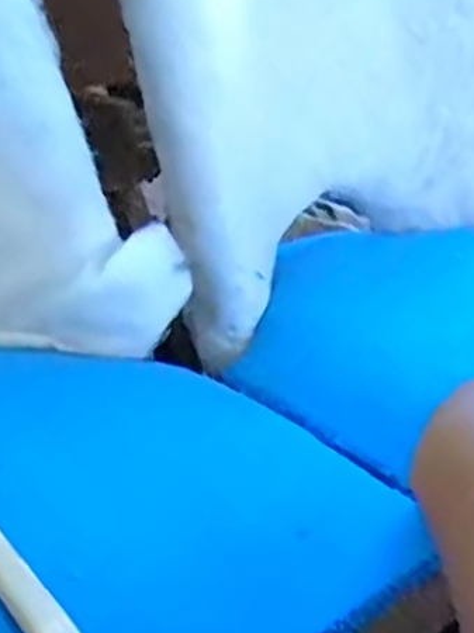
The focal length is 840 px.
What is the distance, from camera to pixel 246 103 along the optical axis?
82.5 centimetres

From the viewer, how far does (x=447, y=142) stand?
38.12 inches

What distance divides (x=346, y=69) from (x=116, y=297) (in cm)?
37.1

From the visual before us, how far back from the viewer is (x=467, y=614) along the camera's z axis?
398 millimetres

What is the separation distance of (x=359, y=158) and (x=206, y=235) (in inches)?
9.86

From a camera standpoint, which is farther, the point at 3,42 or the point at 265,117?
the point at 265,117

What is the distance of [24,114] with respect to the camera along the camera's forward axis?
0.776 metres

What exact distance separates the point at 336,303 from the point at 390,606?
1.246ft

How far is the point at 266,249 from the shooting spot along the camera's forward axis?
94.1 centimetres

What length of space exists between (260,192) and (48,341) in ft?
0.987

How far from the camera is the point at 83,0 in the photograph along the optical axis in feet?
4.246

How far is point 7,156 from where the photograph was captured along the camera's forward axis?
0.804 metres

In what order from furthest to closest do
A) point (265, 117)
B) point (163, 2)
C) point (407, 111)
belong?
point (407, 111), point (265, 117), point (163, 2)

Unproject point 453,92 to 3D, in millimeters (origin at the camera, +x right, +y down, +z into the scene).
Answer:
(240, -249, 944)

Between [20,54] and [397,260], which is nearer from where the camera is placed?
[20,54]

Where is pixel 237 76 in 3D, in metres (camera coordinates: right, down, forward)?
(0.000, -0.228, 0.799)

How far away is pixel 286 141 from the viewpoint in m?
0.884

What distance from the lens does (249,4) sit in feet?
2.502

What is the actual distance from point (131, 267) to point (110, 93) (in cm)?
77.3

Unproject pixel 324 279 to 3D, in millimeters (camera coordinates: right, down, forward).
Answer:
(85, -37, 827)

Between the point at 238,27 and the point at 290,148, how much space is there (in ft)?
0.530

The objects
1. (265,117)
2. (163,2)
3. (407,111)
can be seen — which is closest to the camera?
(163,2)
